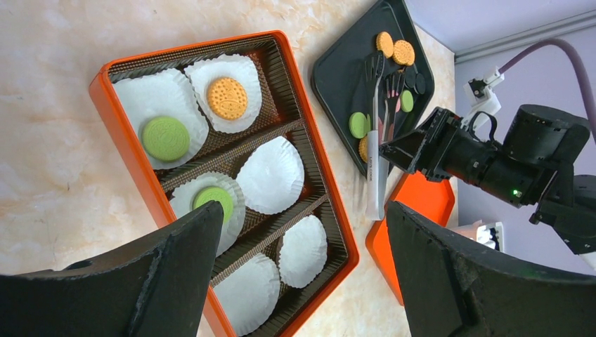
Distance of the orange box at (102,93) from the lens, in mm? 233 mm
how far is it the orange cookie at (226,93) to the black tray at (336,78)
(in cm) 21.4 cm
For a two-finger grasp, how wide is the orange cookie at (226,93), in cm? 4.7 cm
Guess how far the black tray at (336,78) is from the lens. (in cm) 49.1 cm
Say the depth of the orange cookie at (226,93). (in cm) 34.0 cm
